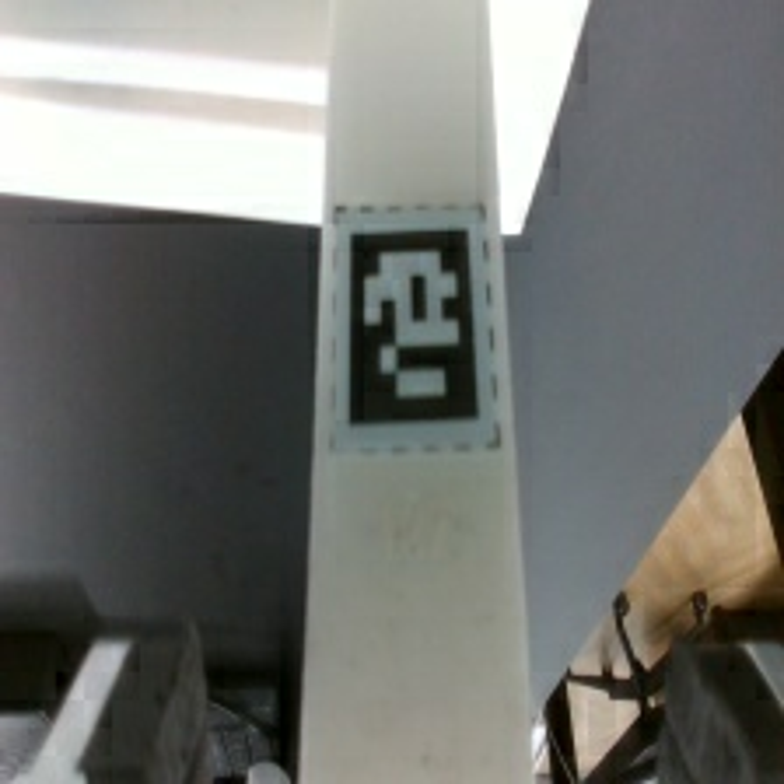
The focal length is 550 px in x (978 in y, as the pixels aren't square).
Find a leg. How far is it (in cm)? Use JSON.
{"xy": [414, 526], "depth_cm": 8.6}
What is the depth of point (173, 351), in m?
0.24
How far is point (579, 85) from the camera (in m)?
0.19
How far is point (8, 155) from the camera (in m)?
0.15
